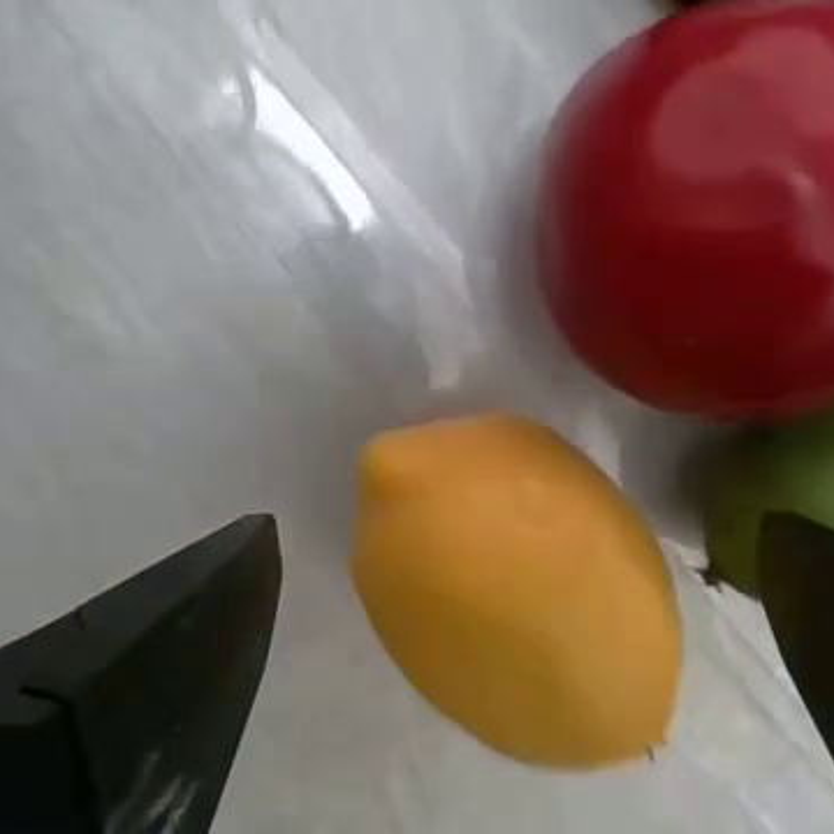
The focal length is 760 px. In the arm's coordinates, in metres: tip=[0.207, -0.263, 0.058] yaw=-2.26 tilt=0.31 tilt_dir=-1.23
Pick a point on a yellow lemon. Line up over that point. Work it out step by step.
Yellow lemon: pixel (515, 589)
Going straight down, the gripper lands at: (489, 521)
Offset right in the image ≈ 0.004 m
Offset up in the image ≈ -0.011 m
Image right, in the arm's axes = (cos(yaw), sin(yaw)) = (cos(-2.26), sin(-2.26)) = (-0.636, -0.772)
Image up, in the arm's axes = (-sin(yaw), cos(yaw)) = (0.772, -0.636)
Move = offset right × image right + offset up × image up = 0.004 × (-0.636, -0.772) + (-0.011) × (0.772, -0.636) = (-0.011, 0.004) m
Goal = tip + move = (0.207, -0.263) + (-0.011, 0.004) = (0.196, -0.259) m
Length of the move = √((-0.011)² + 0.004²) = 0.012 m
Lined up before moving (within 0.02 m)? 0.012 < 0.02, so yes
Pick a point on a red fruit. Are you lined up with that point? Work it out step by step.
Red fruit: pixel (744, 207)
Going straight down, the gripper lands at: (489, 521)
Offset right in the image ≈ 0.035 m
Offset up in the image ≈ 0.051 m
Image right, in the arm's axes = (cos(yaw), sin(yaw)) = (cos(-2.26), sin(-2.26)) = (-0.636, -0.772)
Image up, in the arm's axes = (-sin(yaw), cos(yaw)) = (0.772, -0.636)
Move = offset right × image right + offset up × image up = 0.035 × (-0.636, -0.772) + 0.051 × (0.772, -0.636) = (0.017, -0.059) m
Goal = tip + move = (0.207, -0.263) + (0.017, -0.059) = (0.224, -0.322) m
Length of the move = √(0.017² + (-0.059)²) = 0.061 m
Lined up (within 0.02 m)? 0.061 ≥ 0.02, so no
